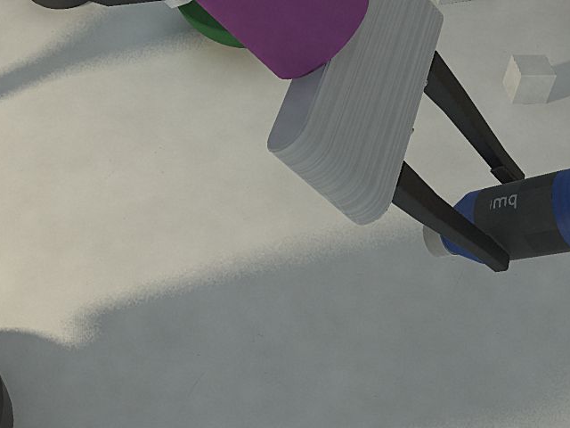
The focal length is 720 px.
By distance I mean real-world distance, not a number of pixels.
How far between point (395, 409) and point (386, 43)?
0.822 feet

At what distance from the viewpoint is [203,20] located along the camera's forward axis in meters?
0.782

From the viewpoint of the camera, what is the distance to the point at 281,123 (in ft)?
1.105

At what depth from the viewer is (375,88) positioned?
35.9 cm

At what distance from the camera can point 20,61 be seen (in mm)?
732

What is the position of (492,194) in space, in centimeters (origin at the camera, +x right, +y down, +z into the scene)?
(12.5, -1.2, 43.7)

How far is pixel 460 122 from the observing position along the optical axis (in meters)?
0.431

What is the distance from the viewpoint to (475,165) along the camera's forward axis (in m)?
0.658

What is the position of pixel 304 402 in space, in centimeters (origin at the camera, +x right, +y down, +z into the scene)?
(1.3, 12.8, 48.9)

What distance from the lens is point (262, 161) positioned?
2.125 ft

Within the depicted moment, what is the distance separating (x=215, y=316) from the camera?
20.99 inches

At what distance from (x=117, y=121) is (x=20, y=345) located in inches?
9.75

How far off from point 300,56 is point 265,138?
0.335 meters

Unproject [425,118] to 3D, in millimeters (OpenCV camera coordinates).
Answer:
(136, -93, 700)

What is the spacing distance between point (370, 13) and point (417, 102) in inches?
2.04

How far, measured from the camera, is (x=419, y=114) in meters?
0.703
